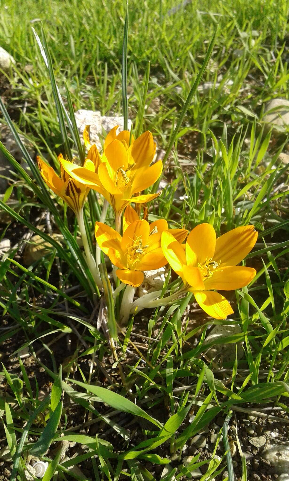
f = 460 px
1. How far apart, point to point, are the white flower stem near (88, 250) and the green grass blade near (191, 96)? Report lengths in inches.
roughly 4.6 in
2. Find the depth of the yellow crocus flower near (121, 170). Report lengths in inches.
roughly 10.1 in
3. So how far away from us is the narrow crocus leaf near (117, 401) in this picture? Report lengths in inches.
roughly 9.9 in
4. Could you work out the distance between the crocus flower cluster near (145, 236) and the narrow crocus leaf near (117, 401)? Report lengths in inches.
roughly 3.7 in
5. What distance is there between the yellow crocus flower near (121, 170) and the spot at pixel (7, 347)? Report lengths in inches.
roughly 6.5 in
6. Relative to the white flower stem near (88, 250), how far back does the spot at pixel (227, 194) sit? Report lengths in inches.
roughly 1.8 in
